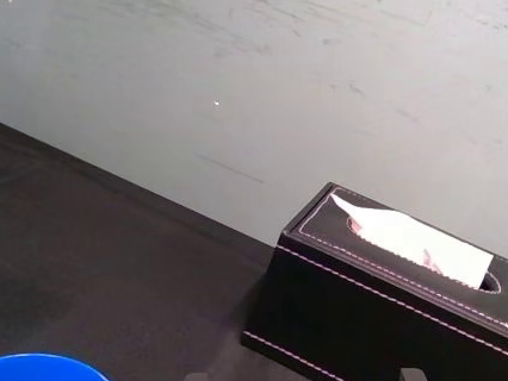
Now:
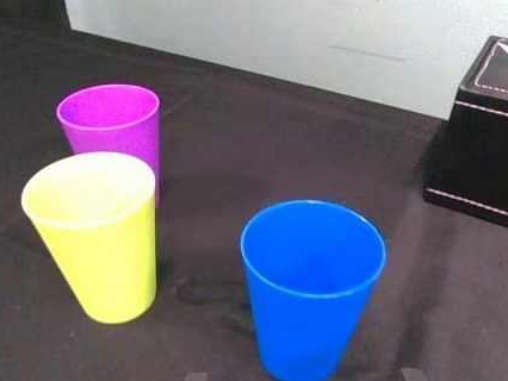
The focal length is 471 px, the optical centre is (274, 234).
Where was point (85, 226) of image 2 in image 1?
out of view
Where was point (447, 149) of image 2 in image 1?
[266, 292]
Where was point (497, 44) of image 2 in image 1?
[331, 194]
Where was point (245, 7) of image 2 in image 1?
[115, 98]
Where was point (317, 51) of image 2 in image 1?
[182, 156]
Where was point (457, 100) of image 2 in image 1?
[279, 244]
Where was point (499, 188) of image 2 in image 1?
[314, 342]
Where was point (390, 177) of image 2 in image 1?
[210, 310]
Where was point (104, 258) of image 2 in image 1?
out of view
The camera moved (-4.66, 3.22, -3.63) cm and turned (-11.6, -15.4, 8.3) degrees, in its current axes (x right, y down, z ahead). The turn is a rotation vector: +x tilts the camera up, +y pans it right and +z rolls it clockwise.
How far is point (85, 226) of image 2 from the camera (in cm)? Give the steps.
Match in image 1: out of view, so can't triangulate
Estimated depth: about 21.2 cm
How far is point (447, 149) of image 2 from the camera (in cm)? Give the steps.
Match in image 1: (266, 292)
Lens distortion: small
With the camera's turn undone = (266, 292) rotated by (11.6, 15.4, -8.3) degrees = (397, 187)
Disparity in x = 397 - 447 = -50 px
Pixels from centre = 397 - 274 = 123 px
Depth = (focal length * move right - pixels from centre * move ahead) / disparity = (471 * (-4.66) - 123 * (-3.63)) / (-50) = (-2194.86 - (-446.49)) / (-50) = -1748.37 / (-50) = 35.0 cm
